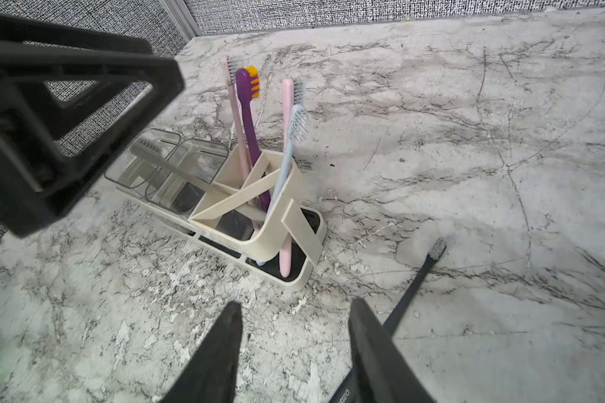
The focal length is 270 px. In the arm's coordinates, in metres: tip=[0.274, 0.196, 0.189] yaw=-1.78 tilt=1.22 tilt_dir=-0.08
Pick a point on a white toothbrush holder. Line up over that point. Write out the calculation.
White toothbrush holder: pixel (272, 236)
Where the gripper would land: (368, 378)
Offset right in the picture ≈ -0.045 m
Offset up in the picture ≈ 0.073 m
Picture right, in the arm's axes = (cos(yaw), sin(yaw)) = (cos(-1.78), sin(-1.78)) = (-0.208, -0.978)
Picture up, in the arm's axes = (-sin(yaw), cos(yaw)) = (0.978, -0.208)
Move = offset right · picture right + offset up · picture up = -0.045 · (-0.208, -0.978) + 0.073 · (0.978, -0.208) = (0.081, 0.029) m
New position = tip + move = (0.274, 0.196) + (0.081, 0.029) = (0.355, 0.225) m
Length of the move = √(0.081² + 0.029²) = 0.086 m
Lined up before moving (within 0.02 m)? 0.086 ≥ 0.02, so no
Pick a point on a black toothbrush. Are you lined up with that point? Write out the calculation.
Black toothbrush: pixel (417, 280)
Where the gripper would land: (368, 378)
Offset right in the picture ≈ 0.057 m
Offset up in the picture ≈ 0.068 m
Picture right, in the arm's axes = (cos(yaw), sin(yaw)) = (cos(-1.78), sin(-1.78)) = (-0.208, -0.978)
Picture up, in the arm's axes = (-sin(yaw), cos(yaw)) = (0.978, -0.208)
Move = offset right · picture right + offset up · picture up = 0.057 · (-0.208, -0.978) + 0.068 · (0.978, -0.208) = (0.055, -0.070) m
New position = tip + move = (0.274, 0.196) + (0.055, -0.070) = (0.329, 0.126) m
Length of the move = √(0.055² + (-0.070)²) = 0.089 m
Lined up (within 0.02 m)? 0.089 ≥ 0.02, so no
